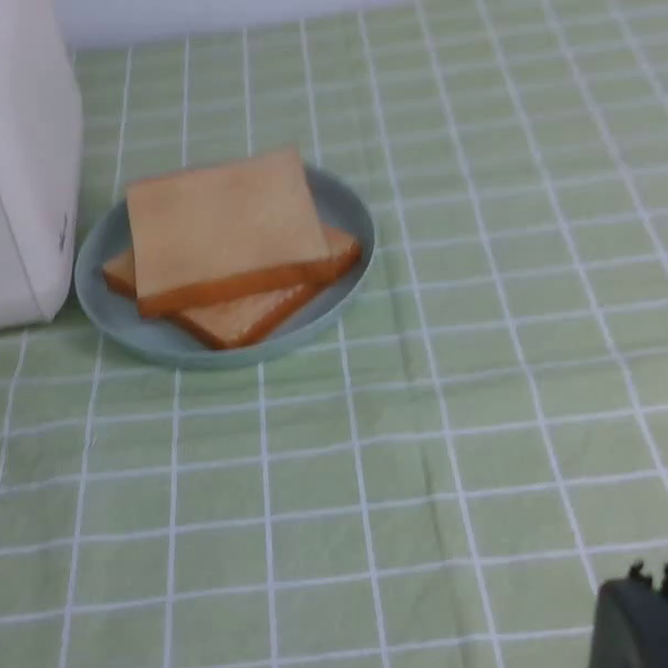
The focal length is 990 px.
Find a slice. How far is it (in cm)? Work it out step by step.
Location: (225, 220)
Edges: (134, 250), (316, 212)
Apparent size = √((316 − 134)² + (250 − 212)²) = 186 px
True size ≈ 11.3 cm
Depth = focal length × true size ÷ apparent size = 990 × 11.3 ÷ 186 = 60.1 cm
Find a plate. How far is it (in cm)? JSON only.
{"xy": [147, 337], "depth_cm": 59.3}
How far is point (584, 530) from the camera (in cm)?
46.1
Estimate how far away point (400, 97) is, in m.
0.748
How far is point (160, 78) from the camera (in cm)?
81.7
